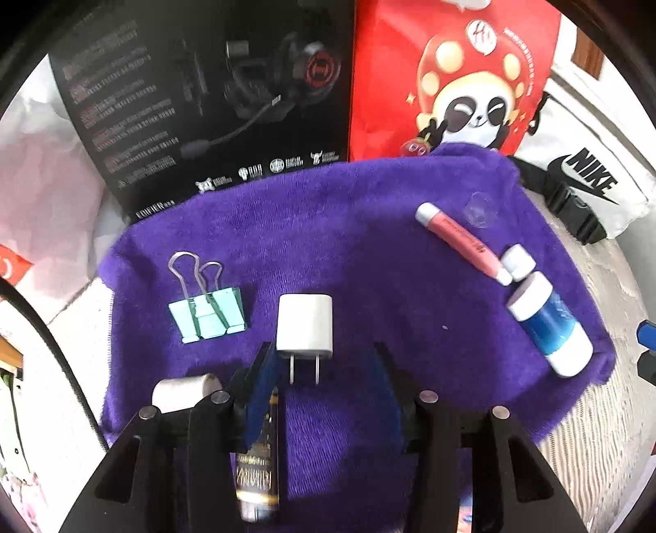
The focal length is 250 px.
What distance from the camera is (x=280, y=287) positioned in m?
0.154

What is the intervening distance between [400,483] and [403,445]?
0.073 metres

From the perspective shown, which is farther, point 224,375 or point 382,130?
point 382,130

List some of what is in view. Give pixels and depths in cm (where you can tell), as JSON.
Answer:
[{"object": "clear suction cup", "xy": [478, 213]}, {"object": "purple towel", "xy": [349, 230], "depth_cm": 17.4}, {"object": "white cylinder", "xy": [181, 394], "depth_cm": 9.8}]

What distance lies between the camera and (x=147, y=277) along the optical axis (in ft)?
0.452

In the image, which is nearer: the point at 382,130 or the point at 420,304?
the point at 420,304

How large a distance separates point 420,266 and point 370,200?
61mm

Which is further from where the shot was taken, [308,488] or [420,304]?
[420,304]

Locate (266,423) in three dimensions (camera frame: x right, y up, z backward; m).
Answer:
(-0.028, -0.069, -0.109)

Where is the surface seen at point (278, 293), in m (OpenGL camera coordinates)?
(-0.028, -0.006, -0.152)

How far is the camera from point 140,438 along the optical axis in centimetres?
4.9

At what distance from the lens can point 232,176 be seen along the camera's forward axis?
18.4 cm

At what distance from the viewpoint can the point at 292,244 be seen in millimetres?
168

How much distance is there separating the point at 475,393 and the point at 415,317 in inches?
2.45

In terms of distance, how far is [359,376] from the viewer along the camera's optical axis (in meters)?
0.130

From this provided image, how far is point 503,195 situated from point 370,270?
0.154 metres

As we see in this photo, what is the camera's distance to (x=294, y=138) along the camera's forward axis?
0.571 ft

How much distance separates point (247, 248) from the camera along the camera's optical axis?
165 millimetres
